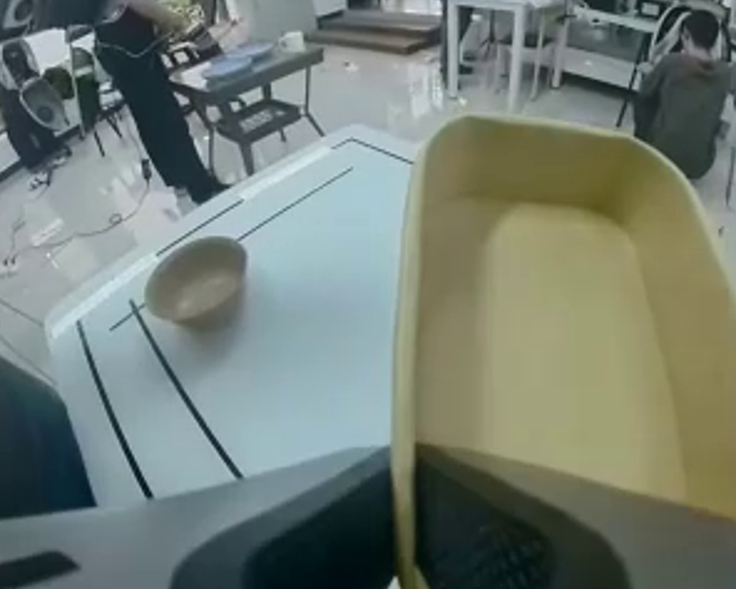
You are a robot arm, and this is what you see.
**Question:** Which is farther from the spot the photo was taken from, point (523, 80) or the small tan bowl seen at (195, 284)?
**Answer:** Point (523, 80) is the more distant one.

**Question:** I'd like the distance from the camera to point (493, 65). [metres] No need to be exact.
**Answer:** Estimated at 2.87 m.

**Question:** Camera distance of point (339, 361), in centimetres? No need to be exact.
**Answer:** 35 cm or so.

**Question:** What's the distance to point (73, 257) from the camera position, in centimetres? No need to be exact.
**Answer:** I'd say 200 cm.

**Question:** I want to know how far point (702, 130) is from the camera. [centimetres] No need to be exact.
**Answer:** 123 cm, roughly.

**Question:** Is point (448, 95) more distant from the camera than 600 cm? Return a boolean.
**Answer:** False

